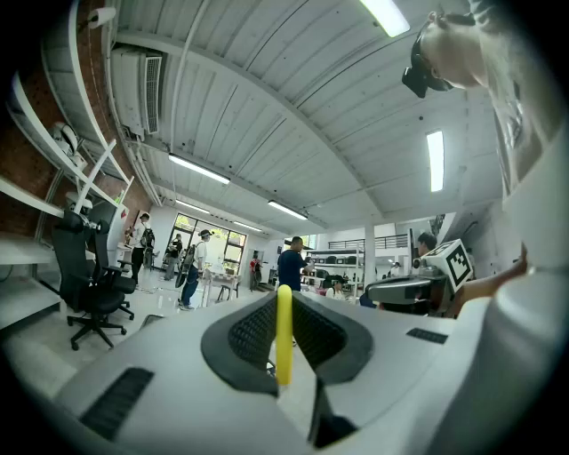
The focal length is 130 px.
In this image, the depth of the surface at <174, 147> is roughly 6.6 feet.
Measured from the camera, the surface at <264, 264> is 17.3 feet away.
In this image, the depth of the surface at <176, 169> is roughly 8.7 feet.
Measured in 3D, the distance from the surface at <372, 218> to the surface at <264, 264> is 13.8 feet.
Comparing how far the surface at <260, 177> and the surface at <261, 244> are from the camera, the nearer is the surface at <260, 177>.
